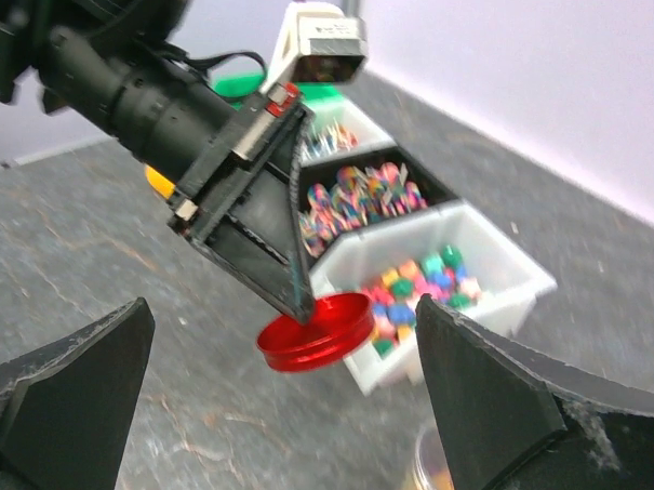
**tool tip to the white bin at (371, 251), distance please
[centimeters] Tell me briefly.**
Looks like 29.9 cm.

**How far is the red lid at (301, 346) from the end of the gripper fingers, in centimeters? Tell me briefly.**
The red lid at (301, 346) is 7.2 cm away.

